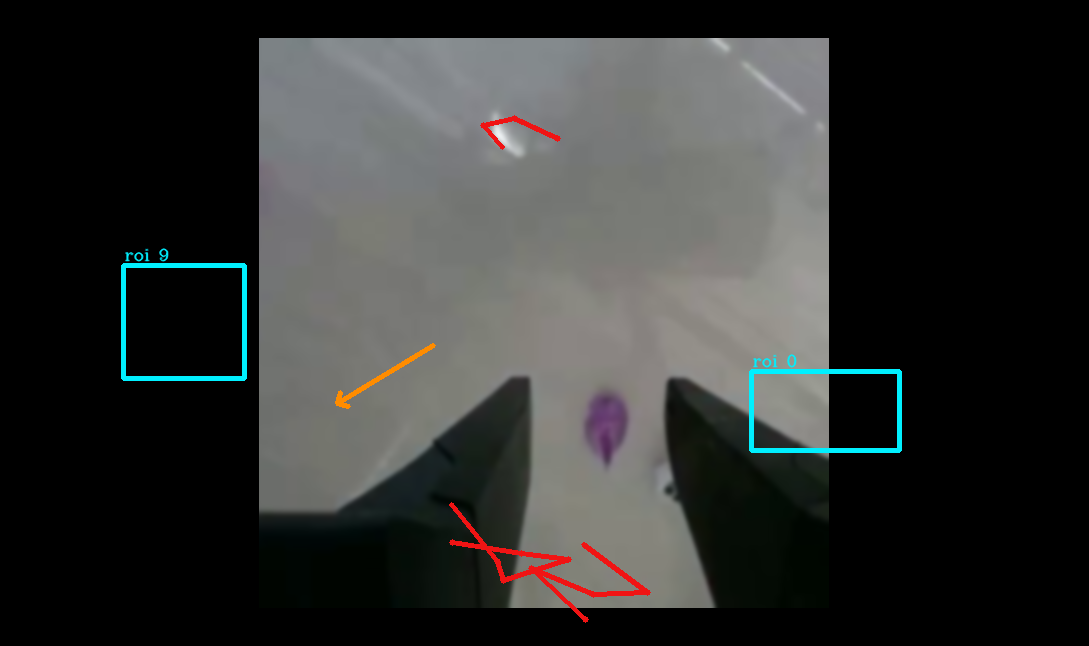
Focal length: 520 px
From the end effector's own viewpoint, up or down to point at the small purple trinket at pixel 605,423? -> down
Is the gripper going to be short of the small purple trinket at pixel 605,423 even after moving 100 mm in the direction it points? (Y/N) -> N.
